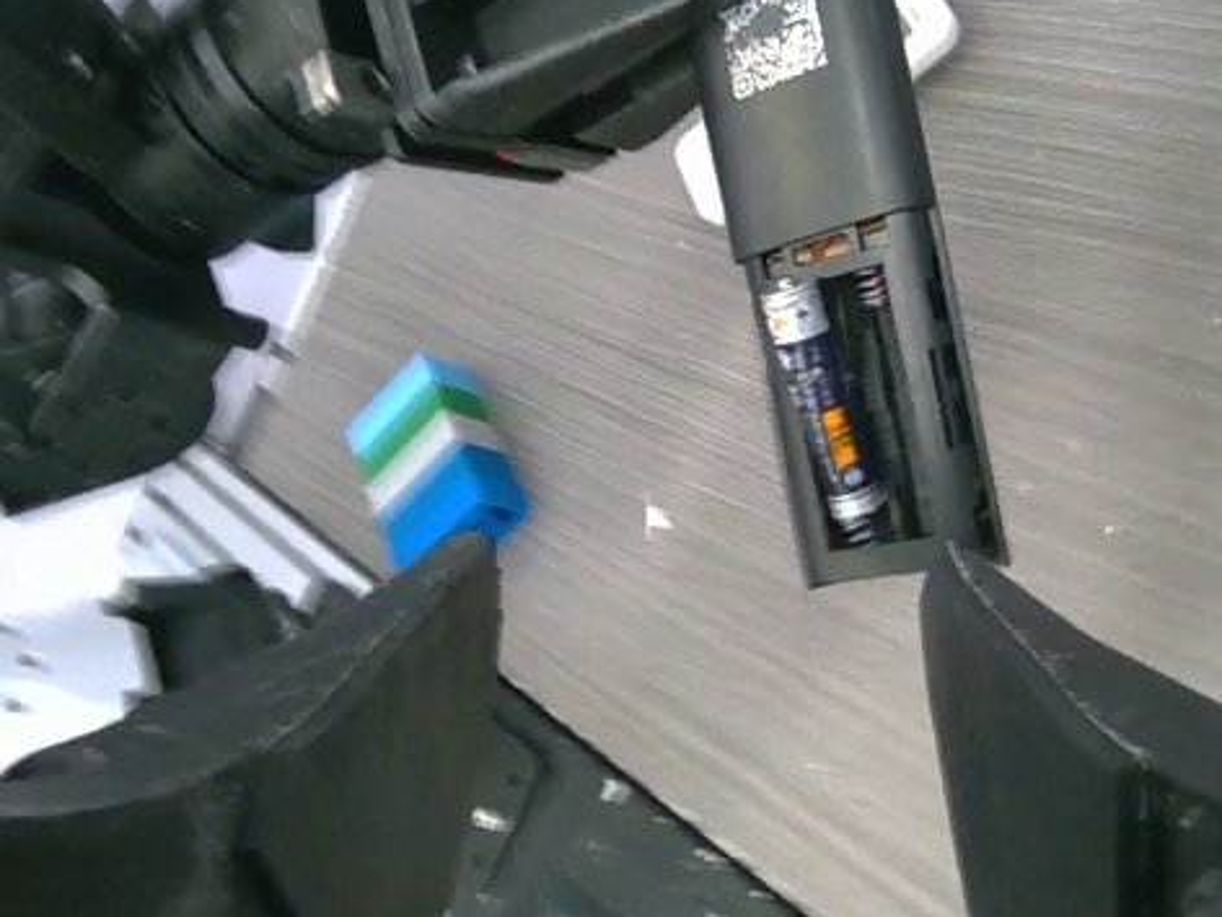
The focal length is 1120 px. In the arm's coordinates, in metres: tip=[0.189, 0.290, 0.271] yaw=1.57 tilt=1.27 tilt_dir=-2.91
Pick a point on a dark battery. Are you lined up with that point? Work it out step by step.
Dark battery: at (803, 340)
Where the gripper would land if it went straight down: (1203, 709)
Gap right in the image ≈ -0.005 m
Gap up in the image ≈ 0.046 m
Image right, in the arm's axes = (cos(yaw), sin(yaw)) = (cos(1.57), sin(1.57)) = (0.001, 1.000)
Image up, in the arm's axes = (-sin(yaw), cos(yaw)) = (-1.000, 0.001)
Move = gap right · image right + gap up · image up = -0.005 · (0.001, 1.000) + 0.046 · (-1.000, 0.001) = (-0.046, -0.005) m
Target = tip + move = (0.189, 0.290) + (-0.046, -0.005) = (0.143, 0.285) m
Length of the move = √((-0.046)² + (-0.005)²) = 0.046 m
Lined up (within 0.02 m)? 0.046 ≥ 0.02, so no
